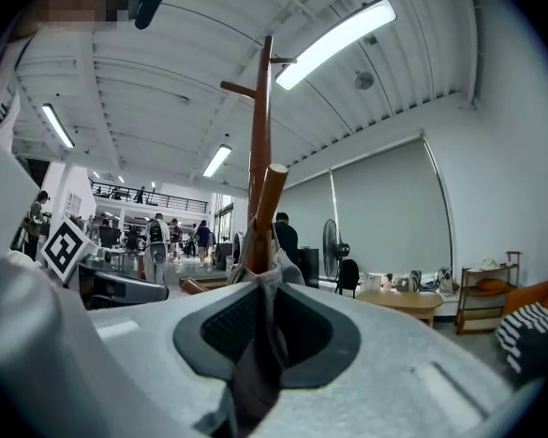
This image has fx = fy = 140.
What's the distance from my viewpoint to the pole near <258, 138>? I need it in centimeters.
20.1 centimeters or so.
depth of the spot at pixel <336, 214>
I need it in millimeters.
It's about 2480 millimeters away.
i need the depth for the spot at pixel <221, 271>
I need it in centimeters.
I'd estimate 380.1 centimeters.
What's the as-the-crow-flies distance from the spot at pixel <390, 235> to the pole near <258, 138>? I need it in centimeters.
About 238.6 centimeters.
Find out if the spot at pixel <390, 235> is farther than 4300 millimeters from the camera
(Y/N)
N
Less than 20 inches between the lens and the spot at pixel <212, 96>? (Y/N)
N
